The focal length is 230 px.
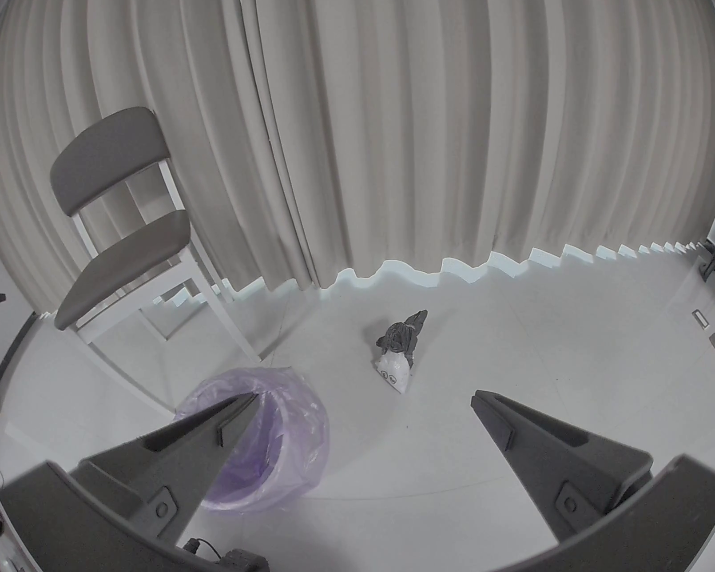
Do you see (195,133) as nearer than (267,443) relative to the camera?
No

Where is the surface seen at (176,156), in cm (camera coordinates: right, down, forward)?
(-57.8, -40.5, 55.1)

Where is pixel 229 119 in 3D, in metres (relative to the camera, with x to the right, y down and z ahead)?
(-0.377, -0.482, 0.525)

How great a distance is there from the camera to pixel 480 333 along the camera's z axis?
2.085 ft

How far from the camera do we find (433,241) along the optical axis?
737mm

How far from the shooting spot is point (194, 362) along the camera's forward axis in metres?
0.686

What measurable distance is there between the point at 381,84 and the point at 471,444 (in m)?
0.922

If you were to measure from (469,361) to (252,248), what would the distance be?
0.785 metres

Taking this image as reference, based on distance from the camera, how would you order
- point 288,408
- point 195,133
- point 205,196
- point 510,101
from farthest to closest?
point 205,196
point 195,133
point 510,101
point 288,408

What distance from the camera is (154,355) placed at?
0.723 metres

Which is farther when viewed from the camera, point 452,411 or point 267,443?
point 452,411

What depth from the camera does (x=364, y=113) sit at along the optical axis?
1.740 ft

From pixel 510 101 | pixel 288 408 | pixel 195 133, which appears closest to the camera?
pixel 288 408

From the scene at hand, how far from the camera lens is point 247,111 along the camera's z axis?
0.477 meters

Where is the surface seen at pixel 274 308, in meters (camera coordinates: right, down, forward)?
(-0.317, 0.086, 0.850)

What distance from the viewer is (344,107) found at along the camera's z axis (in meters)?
0.505

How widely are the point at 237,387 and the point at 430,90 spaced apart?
0.782 m

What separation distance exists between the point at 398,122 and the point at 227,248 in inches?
29.35

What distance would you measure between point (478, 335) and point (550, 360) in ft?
0.749

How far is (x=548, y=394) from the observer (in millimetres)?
449

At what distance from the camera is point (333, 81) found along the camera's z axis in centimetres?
46.2

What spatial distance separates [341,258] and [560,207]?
888mm

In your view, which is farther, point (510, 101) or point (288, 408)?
point (510, 101)
